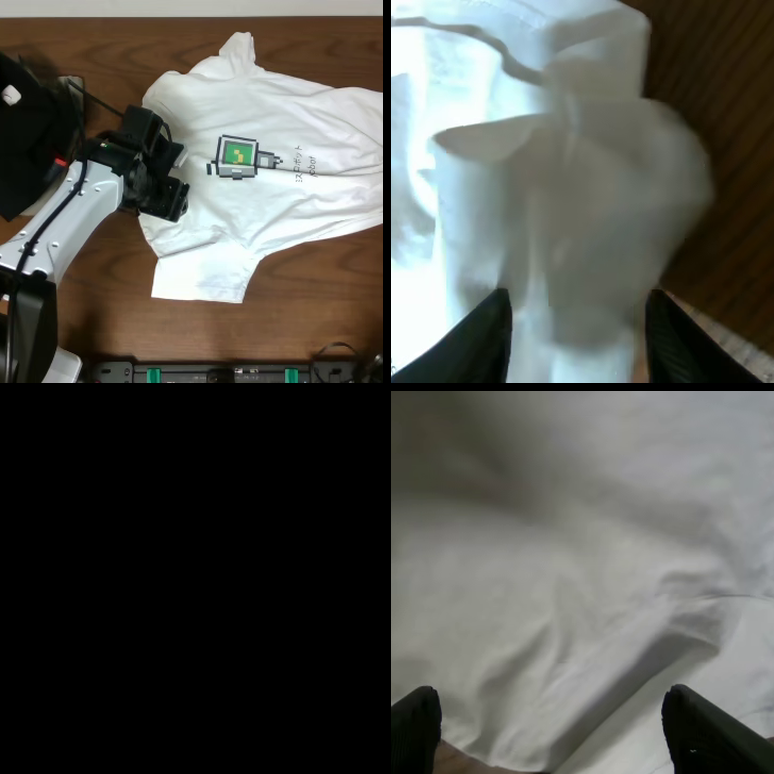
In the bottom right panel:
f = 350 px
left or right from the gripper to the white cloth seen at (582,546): right
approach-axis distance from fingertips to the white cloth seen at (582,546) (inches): 3
